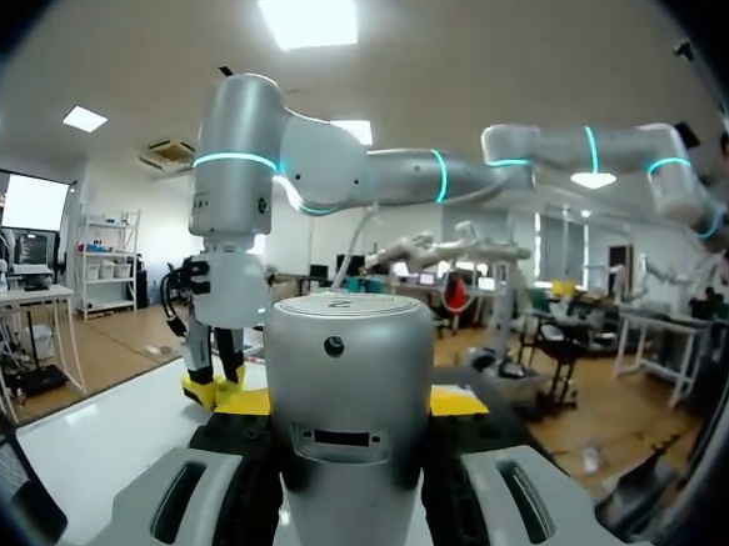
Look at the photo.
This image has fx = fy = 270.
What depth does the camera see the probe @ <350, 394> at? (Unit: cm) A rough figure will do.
6
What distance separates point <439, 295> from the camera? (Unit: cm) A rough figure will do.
448
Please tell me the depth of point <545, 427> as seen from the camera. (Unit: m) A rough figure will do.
1.31
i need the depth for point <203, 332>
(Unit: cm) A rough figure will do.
25
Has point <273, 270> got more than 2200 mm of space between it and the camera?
yep
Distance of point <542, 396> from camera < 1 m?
nope
